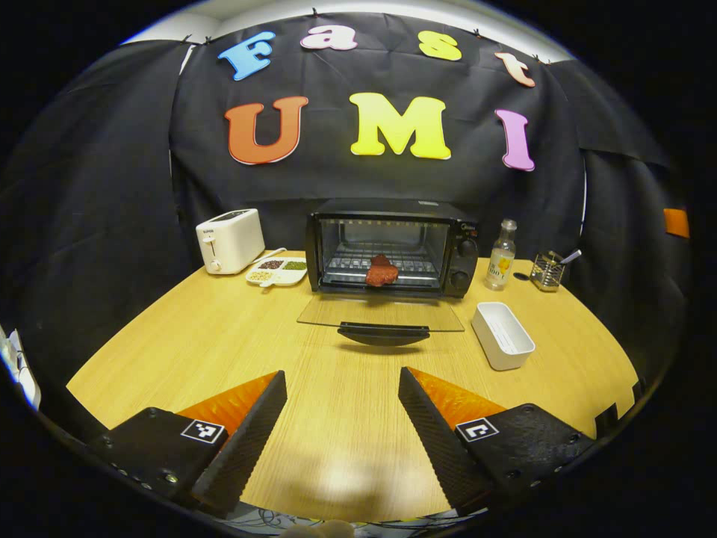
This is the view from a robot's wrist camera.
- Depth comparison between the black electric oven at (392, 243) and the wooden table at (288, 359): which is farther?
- Checking the black electric oven at (392, 243) against the wooden table at (288, 359), the farther from the camera turns out to be the black electric oven.
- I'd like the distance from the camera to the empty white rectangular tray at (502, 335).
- The camera sees the empty white rectangular tray at (502, 335) at a depth of 35.3 cm.
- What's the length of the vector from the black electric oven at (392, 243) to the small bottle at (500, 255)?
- From the black electric oven at (392, 243) to the small bottle at (500, 255) it is 29.5 cm.
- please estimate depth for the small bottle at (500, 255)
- Along the camera's viewing axis, the small bottle at (500, 255) is 46.1 cm out.
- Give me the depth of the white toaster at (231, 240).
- In this image, the depth of the white toaster at (231, 240) is roughly 52.2 cm.
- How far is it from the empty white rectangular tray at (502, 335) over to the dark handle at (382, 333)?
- The vector from the empty white rectangular tray at (502, 335) to the dark handle at (382, 333) has a length of 22.9 cm.
